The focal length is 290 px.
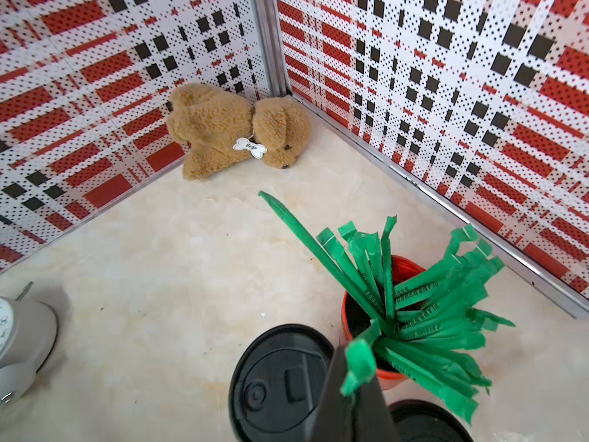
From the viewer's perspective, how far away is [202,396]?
1.325ft

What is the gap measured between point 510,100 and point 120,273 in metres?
0.601

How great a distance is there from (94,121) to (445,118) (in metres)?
0.564

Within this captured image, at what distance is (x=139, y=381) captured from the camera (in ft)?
1.387

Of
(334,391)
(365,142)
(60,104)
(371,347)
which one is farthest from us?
(365,142)

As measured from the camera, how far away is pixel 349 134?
621 mm

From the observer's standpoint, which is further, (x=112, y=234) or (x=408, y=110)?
(x=112, y=234)

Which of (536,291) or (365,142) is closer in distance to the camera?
(536,291)

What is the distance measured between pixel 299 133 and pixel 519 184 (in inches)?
14.27

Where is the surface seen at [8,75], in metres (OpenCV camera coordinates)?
(-0.357, -0.174, 0.428)

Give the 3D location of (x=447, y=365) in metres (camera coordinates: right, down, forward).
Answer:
(0.117, 0.103, 0.211)

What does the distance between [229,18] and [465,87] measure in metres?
0.439

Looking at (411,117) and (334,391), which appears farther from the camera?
(411,117)

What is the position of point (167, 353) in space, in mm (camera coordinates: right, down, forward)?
(-162, 162, 434)

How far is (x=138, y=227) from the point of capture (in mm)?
538

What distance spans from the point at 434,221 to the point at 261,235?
29.6 centimetres

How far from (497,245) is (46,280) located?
28.16 inches

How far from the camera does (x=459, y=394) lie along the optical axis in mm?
178

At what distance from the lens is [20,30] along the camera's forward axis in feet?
1.332

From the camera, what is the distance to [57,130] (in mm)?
501

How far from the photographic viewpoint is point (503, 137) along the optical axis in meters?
0.361

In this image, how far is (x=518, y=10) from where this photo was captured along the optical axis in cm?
26.0

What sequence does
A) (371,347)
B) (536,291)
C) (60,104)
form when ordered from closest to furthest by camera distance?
(371,347), (536,291), (60,104)
